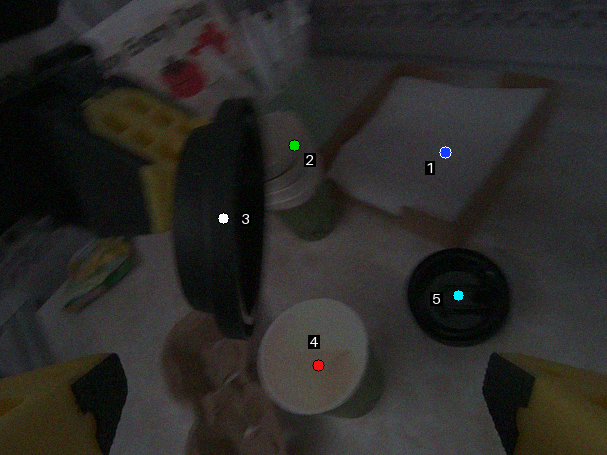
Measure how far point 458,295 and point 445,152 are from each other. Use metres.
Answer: 0.176 m
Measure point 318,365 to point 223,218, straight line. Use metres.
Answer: 0.288 m
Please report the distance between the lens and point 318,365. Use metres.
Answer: 0.357 m
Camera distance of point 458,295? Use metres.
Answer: 0.350 m
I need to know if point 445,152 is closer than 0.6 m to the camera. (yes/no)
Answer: Yes
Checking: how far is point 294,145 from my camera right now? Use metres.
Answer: 0.355 m
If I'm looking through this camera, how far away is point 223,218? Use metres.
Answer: 0.103 m
